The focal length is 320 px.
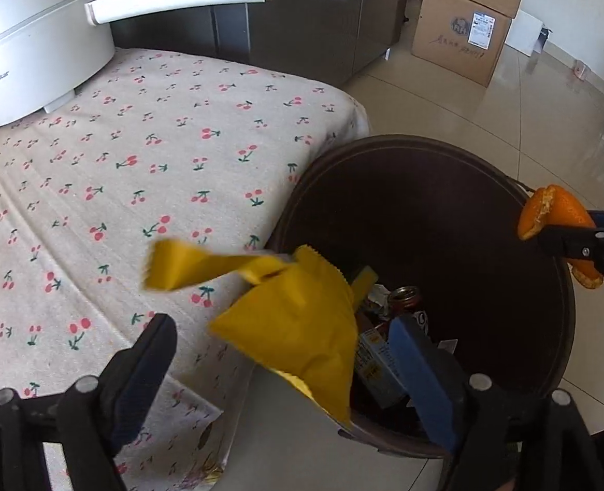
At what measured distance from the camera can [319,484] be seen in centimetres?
34.0

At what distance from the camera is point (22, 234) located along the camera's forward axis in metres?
0.16

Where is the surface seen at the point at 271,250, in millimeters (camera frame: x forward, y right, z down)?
(191, -18, 3)

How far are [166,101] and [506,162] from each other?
0.81 m

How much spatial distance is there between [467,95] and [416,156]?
839 millimetres

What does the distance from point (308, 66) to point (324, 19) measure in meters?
0.10

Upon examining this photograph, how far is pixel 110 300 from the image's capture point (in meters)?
0.14

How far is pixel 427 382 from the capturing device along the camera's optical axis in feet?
0.26

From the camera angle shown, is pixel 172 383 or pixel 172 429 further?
pixel 172 429

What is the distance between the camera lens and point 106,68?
30.5 centimetres

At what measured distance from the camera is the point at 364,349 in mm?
345

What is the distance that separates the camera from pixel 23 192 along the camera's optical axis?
185 millimetres

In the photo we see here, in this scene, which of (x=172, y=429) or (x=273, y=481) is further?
(x=273, y=481)

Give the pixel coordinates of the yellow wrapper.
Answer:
(296, 324)

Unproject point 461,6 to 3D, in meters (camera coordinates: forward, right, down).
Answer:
(0.740, 0.553, -0.785)

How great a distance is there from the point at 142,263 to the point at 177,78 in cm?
22.1

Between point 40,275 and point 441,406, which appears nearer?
point 441,406

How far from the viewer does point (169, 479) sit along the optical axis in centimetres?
17.1

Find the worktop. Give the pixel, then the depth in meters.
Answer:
(89, 199), 0.180 meters
